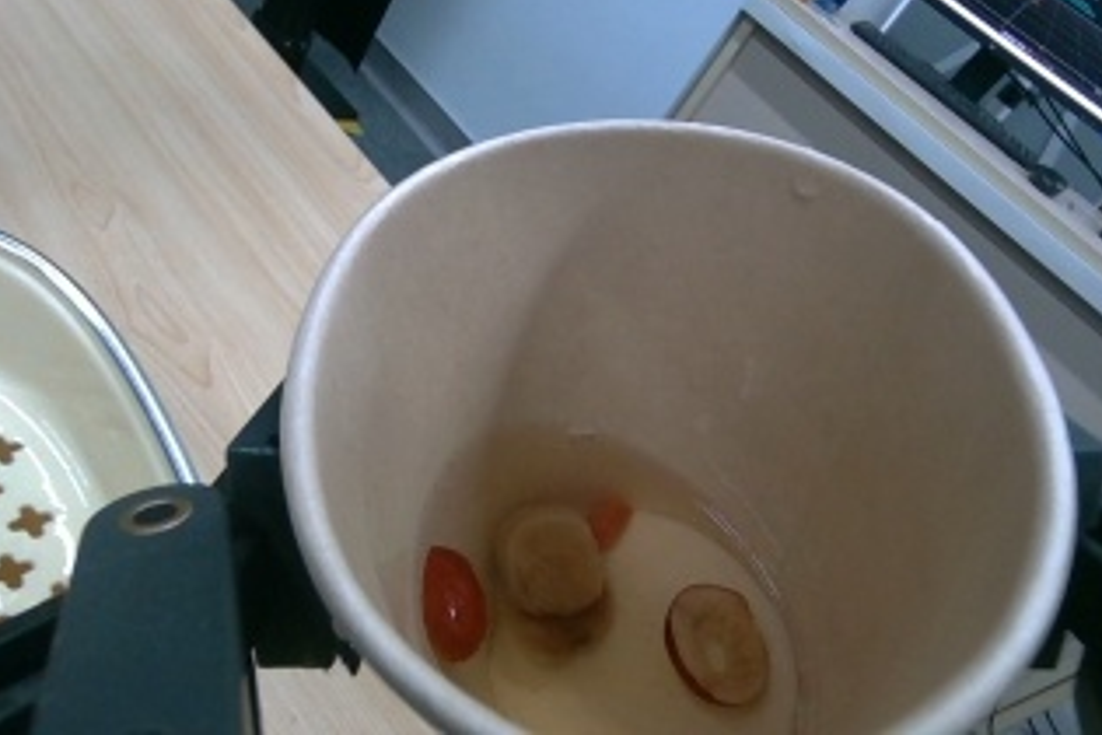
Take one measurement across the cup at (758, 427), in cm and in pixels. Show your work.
True span ≈ 7.1 cm
Edge pixels: (281, 427), (1065, 427)
Span in pixels = 1065 - 281 = 784 px
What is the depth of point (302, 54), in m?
1.608
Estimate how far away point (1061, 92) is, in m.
1.483
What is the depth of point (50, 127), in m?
0.379
